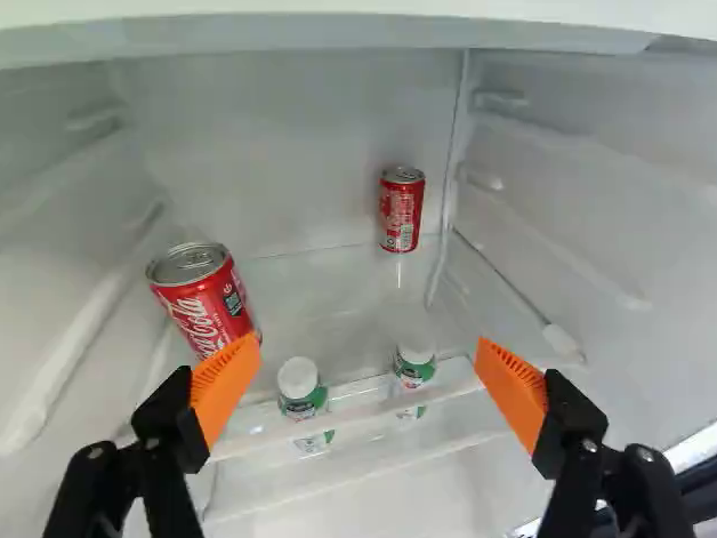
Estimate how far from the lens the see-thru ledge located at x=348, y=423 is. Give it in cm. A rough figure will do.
~21 cm

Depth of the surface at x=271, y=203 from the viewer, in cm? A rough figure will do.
~37 cm

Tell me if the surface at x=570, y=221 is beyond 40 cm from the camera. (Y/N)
N

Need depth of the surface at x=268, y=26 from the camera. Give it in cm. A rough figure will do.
~8 cm

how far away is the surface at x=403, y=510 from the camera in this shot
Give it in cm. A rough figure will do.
~38 cm

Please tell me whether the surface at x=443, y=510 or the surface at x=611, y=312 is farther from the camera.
the surface at x=443, y=510

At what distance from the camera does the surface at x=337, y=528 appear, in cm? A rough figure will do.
~36 cm

